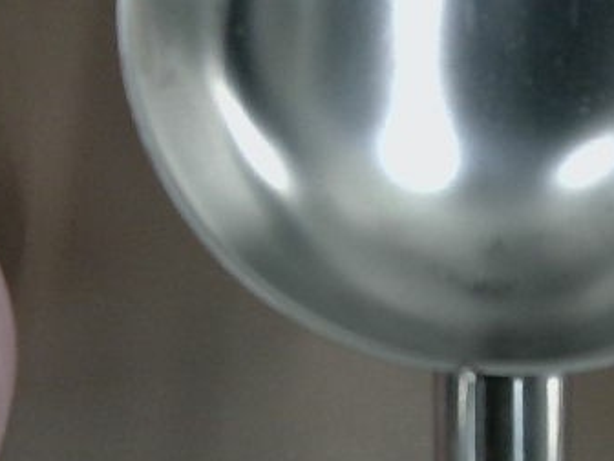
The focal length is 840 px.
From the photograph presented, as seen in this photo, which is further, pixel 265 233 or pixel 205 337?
pixel 205 337

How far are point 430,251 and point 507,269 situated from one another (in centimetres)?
1.1

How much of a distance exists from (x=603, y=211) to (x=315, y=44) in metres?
0.050

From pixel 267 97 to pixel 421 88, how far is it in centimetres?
2.3

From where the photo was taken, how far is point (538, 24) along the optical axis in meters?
0.128

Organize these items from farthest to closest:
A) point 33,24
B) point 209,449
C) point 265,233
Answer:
point 209,449 > point 33,24 > point 265,233

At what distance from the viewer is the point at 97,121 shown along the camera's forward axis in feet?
1.094

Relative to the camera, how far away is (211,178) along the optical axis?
0.120 metres

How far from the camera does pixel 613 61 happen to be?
12.5cm

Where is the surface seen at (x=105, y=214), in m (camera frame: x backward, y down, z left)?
(-0.345, -0.006, 0.078)

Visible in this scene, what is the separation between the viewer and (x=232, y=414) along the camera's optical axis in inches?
14.59

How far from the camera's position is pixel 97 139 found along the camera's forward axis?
13.22 inches

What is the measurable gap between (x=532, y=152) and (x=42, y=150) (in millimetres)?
253

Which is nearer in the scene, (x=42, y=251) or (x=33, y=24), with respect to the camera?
(x=33, y=24)

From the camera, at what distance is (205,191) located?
0.119 meters

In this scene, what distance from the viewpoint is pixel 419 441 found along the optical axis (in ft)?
1.206

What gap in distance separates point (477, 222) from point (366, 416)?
0.847ft

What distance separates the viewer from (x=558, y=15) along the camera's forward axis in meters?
0.127

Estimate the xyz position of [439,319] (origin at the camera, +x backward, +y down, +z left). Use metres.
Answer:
(-0.114, 0.012, -0.018)

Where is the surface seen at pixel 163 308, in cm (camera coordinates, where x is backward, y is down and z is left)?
(-35.7, 3.2, 5.8)

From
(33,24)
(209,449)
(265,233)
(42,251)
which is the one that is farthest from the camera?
(209,449)

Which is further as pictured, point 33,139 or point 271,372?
point 271,372

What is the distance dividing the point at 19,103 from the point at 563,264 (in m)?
0.265
